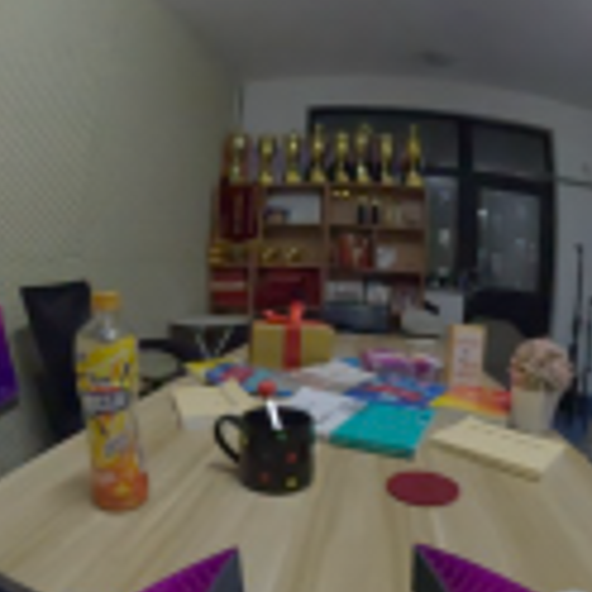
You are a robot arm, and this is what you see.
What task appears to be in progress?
Possibly handling items on the table; the exact task is unclear.
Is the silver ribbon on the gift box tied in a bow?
The ribbon is red, not silver.
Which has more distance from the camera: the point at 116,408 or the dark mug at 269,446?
dark mug
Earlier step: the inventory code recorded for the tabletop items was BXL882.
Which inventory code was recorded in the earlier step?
BXL882
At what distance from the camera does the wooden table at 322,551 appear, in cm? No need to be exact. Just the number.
31
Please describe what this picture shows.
A wooden table holds a drink bottle, a dark mug, a round dark red mat, books, papers and a wrapped gift box, with a shelf topped by gold trophies in the background.
